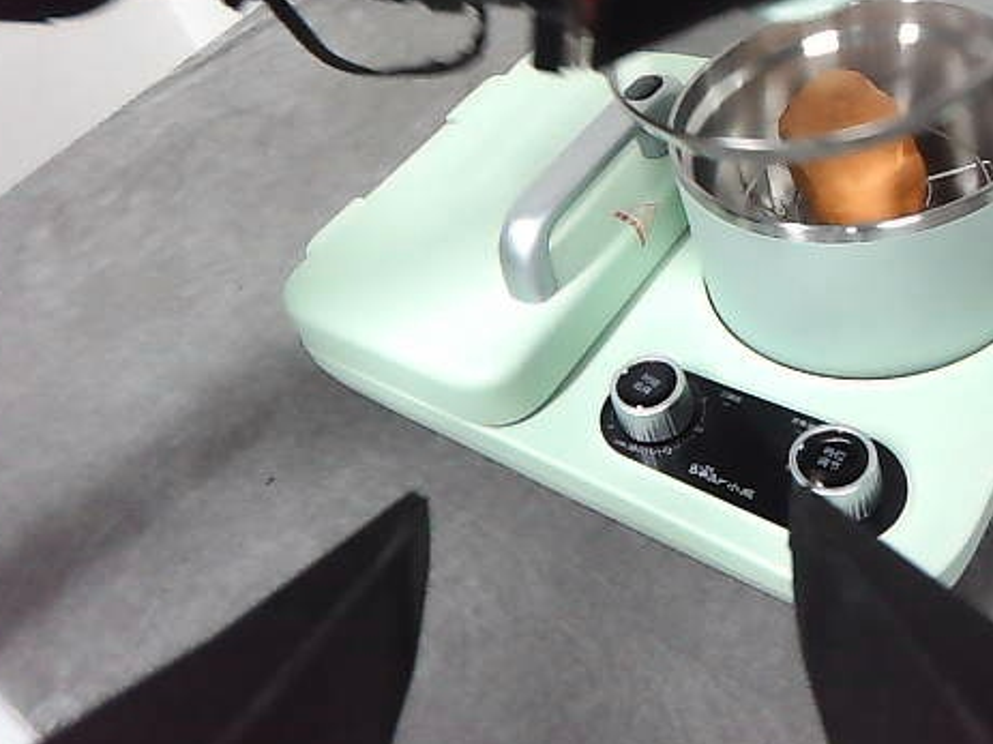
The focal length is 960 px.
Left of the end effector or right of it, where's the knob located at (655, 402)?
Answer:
For the knob located at (655, 402), it's right.
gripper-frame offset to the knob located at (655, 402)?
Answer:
It's 2.1 centimetres right, 11.4 centimetres down and 24.9 centimetres forward in the gripper's frame.
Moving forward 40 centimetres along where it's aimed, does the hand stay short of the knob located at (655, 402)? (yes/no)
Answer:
No.
